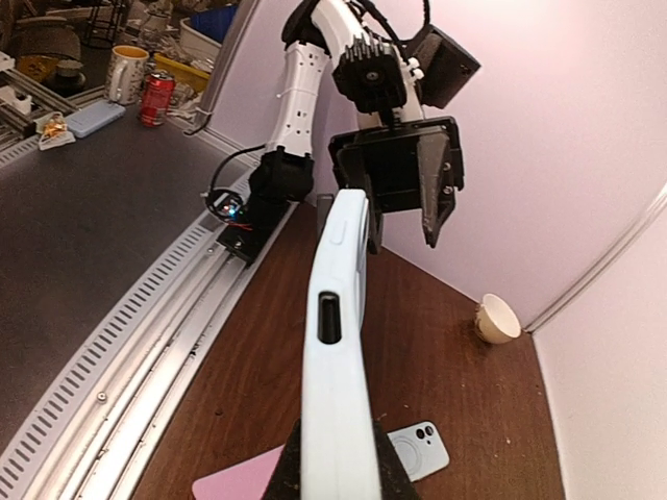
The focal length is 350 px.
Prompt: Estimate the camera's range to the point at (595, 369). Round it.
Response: about 62 centimeters

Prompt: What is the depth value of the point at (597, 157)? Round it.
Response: about 63 centimeters

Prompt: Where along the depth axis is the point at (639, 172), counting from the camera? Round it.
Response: about 62 centimeters

